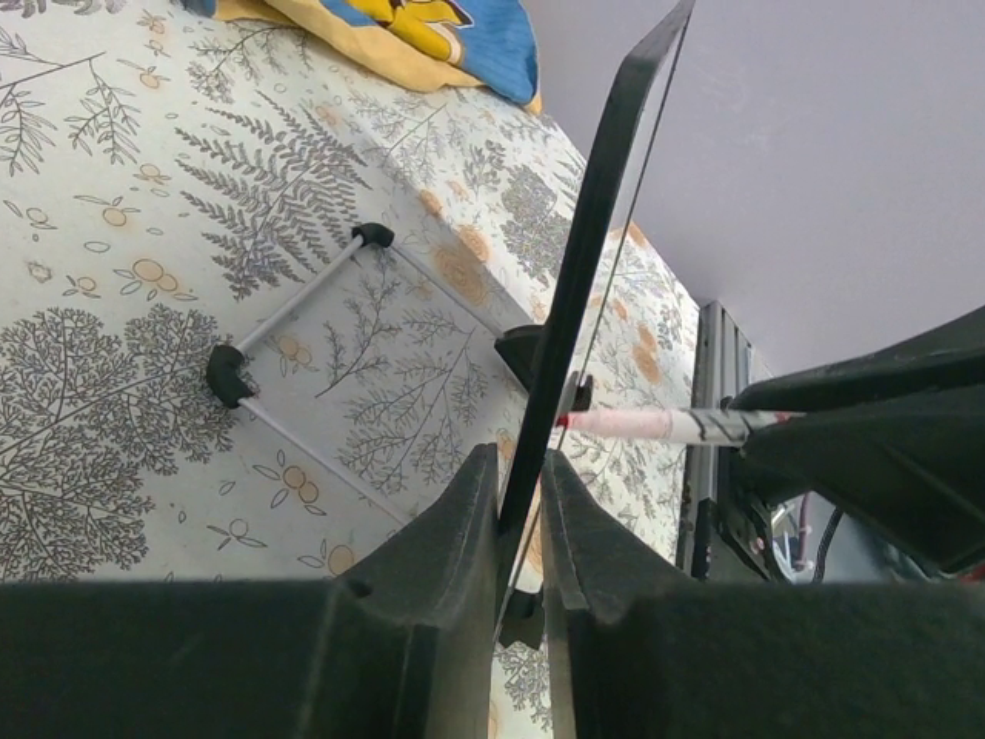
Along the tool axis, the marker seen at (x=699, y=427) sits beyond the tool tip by 0.027 m.
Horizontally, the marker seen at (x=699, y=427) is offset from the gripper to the right.
